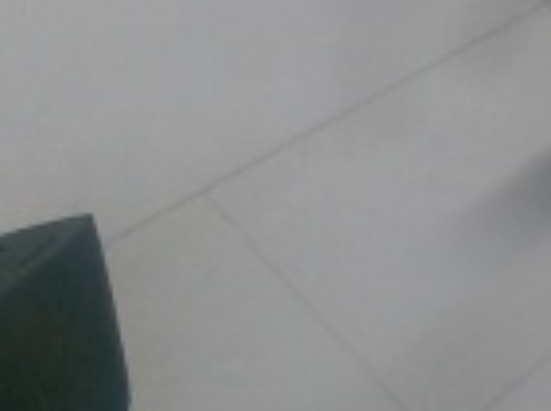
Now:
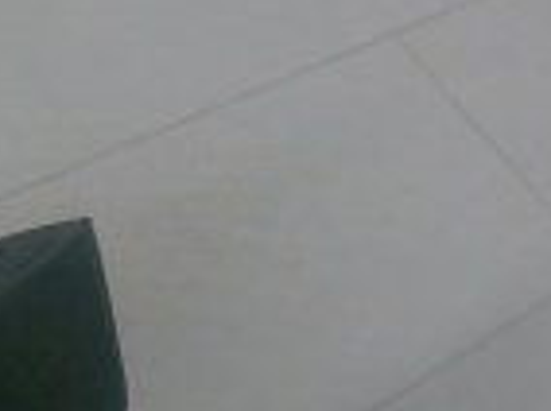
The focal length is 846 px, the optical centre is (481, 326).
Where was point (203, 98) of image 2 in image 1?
out of view
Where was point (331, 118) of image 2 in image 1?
[133, 302]
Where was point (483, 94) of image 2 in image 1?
[305, 254]
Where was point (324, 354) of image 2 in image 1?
out of view
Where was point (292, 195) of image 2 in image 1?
hidden
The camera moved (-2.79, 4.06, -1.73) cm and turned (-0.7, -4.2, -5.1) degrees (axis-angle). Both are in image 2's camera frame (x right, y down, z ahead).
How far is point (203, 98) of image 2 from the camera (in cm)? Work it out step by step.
In image 1: out of view, so can't triangulate
Depth by eye ~ 22.1 cm
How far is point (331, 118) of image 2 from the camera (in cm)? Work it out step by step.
In image 1: (133, 302)
Lens distortion: small
Without the rotation = (133, 302) rotated by (0.7, 4.2, 5.1) degrees = (207, 265)
Shift in y = 265 - 118 = 147 px
Pixels from centre = 265 - 326 = -61 px
Depth = (focal length * move down - pixels from centre * move ahead) / shift = (846 * 4.06 - (-61) * (-1.73)) / 147 = (3434.76 - 105.53) / 147 = 3329.23 / 147 = 22.6 cm
